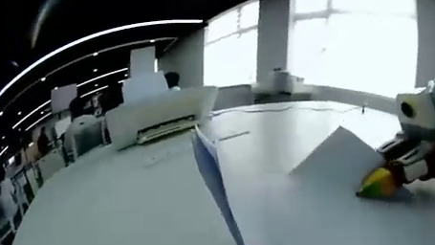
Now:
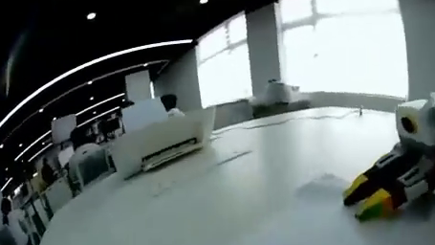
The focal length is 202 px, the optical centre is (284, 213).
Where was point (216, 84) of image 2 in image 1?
[221, 67]
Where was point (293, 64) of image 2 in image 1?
[301, 55]
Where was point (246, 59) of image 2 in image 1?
[254, 45]
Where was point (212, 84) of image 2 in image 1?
[217, 67]
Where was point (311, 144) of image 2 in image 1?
[311, 132]
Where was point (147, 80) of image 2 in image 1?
[152, 57]
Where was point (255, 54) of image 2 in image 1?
[264, 41]
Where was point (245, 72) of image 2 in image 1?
[251, 58]
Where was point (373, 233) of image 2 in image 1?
[369, 223]
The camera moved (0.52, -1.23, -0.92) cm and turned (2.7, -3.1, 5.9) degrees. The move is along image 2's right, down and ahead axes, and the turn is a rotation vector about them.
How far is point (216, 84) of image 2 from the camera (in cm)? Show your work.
Same point in image 1: (221, 67)
Lens distortion: too large to triangulate
Depth ≈ 326.8 cm
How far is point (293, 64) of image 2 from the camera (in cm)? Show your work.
Same point in image 1: (301, 55)
Lens distortion: too large to triangulate
Depth ≈ 224.1 cm
